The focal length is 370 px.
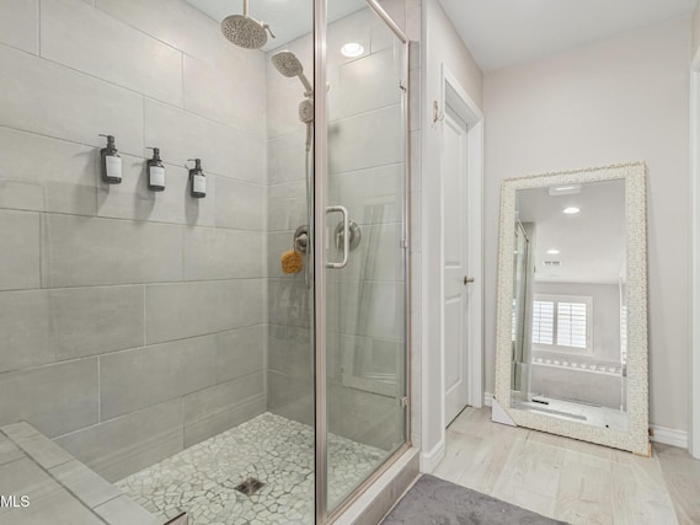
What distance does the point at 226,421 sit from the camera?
1.41 meters

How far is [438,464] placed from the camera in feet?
6.67

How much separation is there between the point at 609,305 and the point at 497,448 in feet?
3.78

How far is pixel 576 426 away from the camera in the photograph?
7.69 feet

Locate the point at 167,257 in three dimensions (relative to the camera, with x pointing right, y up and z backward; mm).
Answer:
(-659, 17, -1319)

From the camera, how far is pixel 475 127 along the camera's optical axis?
9.40 ft

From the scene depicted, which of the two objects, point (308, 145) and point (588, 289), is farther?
point (588, 289)

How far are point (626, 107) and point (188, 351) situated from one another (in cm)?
291

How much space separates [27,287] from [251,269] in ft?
2.22

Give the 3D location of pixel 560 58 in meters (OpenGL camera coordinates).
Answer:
(1.45, 1.42, -2.64)

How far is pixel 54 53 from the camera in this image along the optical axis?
110 cm

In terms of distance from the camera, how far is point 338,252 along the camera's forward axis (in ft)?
5.10

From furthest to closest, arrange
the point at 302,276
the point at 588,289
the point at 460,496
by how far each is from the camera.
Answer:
the point at 588,289 → the point at 460,496 → the point at 302,276

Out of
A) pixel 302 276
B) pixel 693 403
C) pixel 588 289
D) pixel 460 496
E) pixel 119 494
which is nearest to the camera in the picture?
pixel 119 494

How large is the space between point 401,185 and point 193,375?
4.41 feet

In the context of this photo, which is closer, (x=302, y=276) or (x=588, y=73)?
(x=302, y=276)

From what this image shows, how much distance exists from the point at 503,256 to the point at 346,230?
161 centimetres

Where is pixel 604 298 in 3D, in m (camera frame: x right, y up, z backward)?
(1.62, -0.23, -2.45)

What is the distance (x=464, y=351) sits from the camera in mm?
2839

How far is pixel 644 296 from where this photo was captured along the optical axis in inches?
90.7

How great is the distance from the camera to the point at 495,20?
2301mm

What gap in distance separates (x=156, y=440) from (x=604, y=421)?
247 cm

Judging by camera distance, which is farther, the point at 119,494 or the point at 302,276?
the point at 302,276
